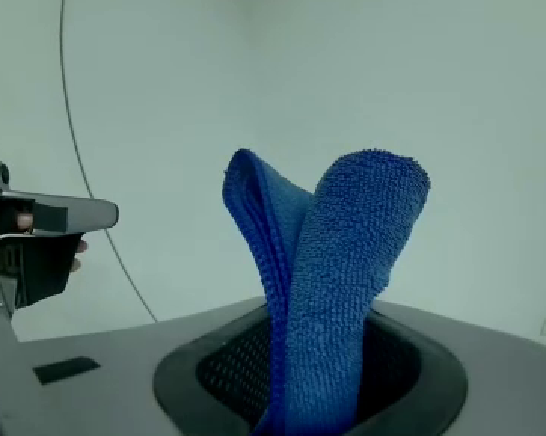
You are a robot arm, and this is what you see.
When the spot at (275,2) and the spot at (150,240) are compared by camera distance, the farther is the spot at (275,2).
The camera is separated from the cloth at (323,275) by 3.1 inches.
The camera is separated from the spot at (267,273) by 3.7 inches.
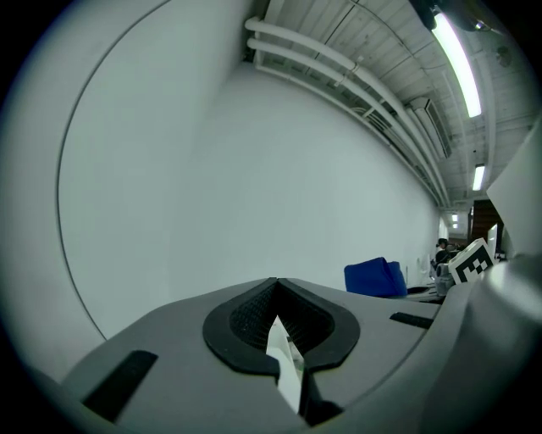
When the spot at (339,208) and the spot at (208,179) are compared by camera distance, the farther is the spot at (339,208).
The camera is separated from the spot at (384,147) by 56.1 inches.
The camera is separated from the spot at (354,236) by 48.4 inches.
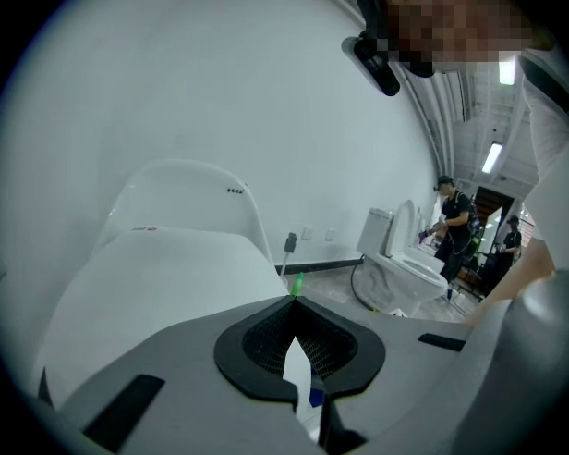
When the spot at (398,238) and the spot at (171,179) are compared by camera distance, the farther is the spot at (398,238).
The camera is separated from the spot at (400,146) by 50.4 inches.
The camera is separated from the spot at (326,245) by 47.2 inches.
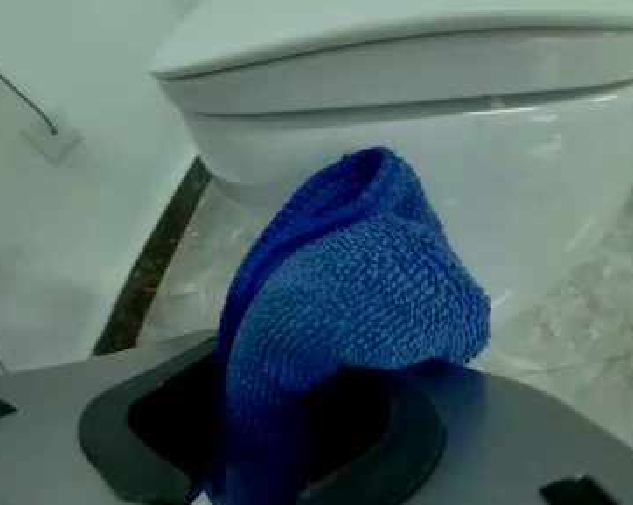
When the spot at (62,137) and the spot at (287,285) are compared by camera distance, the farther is the spot at (62,137).
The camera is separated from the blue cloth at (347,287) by 2.9 inches.
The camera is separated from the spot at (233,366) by 3.0 inches.
